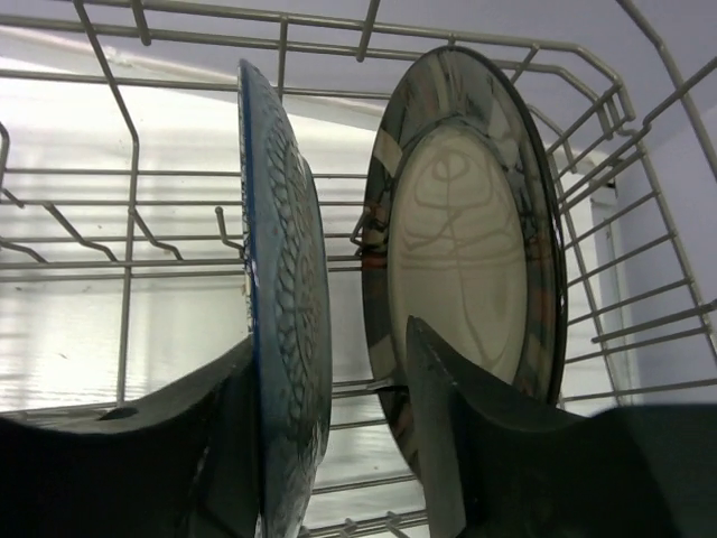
Depth reading at pixel (444, 411)? (in centimeters)
8.7
Tell me whether pixel (43, 119) is closer to the camera than pixel (474, 244). (Y/N)
N
Give a pixel on the tan plate, and its distance along the optical axis in centimeters.
(471, 258), 20.6 centimetres
